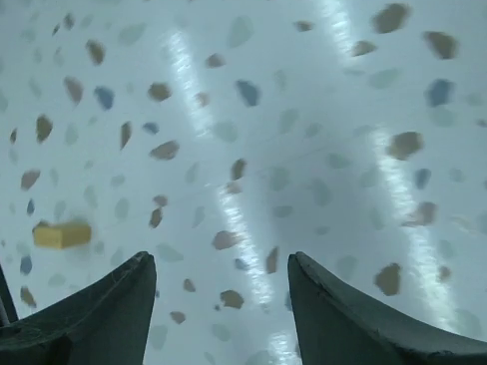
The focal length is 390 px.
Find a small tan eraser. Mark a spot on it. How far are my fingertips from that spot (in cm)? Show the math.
Where the fingertips would meet: pixel (219, 261), depth ≈ 14.9 cm
Small tan eraser: pixel (63, 235), depth ≈ 25.9 cm
Forward = object depth - fingertip depth = 25.9 - 14.9 = 11.0 cm
Right of the fingertips ≈ -10.4 cm
Down from the fingertips ≈ -0.4 cm
Total distance = √(forward² + right² + down²) = √(11.0² + (-10.4)² + (-0.4)²) = 15.1 cm
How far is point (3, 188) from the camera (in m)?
0.306
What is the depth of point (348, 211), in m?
0.232
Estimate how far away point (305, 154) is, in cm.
23.6
